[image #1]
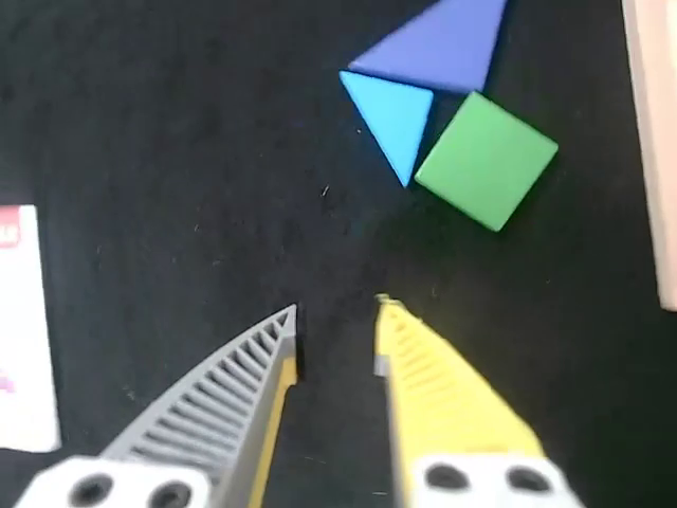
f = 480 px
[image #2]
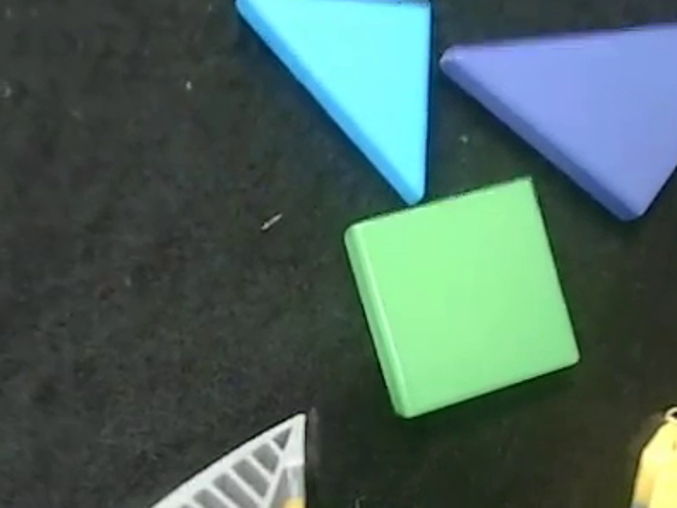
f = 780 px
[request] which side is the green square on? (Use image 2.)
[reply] Right.
